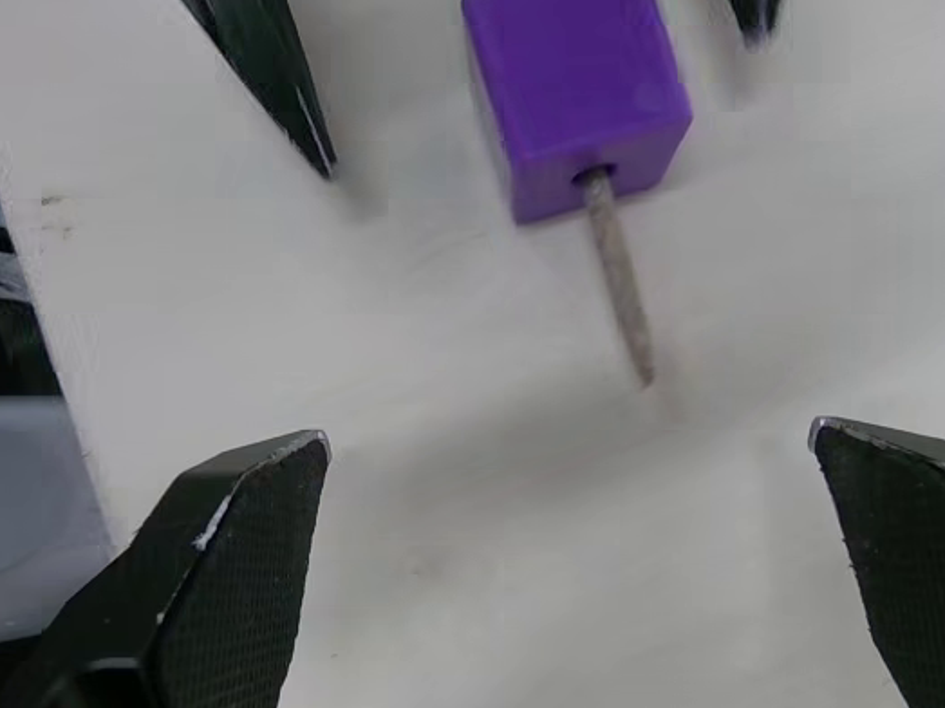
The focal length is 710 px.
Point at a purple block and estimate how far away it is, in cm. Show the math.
Position in the image: (582, 89)
Edges: (488, 108), (675, 58)
Size in the image = sqrt((675 - 488)**2 + (108 - 58)**2) = 194 px
Physical size ~ 2.8 cm
Depth = focal length * physical size / size in the image = 710 * 2.8 / 194 = 10.2 cm
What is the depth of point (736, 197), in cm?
12.5
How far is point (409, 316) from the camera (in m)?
0.125
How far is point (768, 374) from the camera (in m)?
0.121
